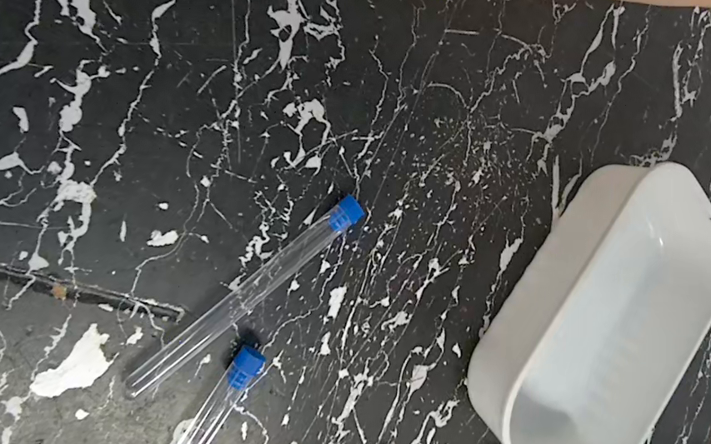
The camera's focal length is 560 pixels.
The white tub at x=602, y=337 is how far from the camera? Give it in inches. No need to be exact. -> 19 in.
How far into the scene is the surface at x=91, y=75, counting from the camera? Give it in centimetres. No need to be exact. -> 30 cm.
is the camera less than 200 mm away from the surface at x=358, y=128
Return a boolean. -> False
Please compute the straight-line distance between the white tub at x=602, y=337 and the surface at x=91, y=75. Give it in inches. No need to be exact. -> 17 in.
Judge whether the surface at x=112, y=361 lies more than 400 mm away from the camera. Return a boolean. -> False
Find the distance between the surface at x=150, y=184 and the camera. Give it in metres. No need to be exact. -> 0.32 m.
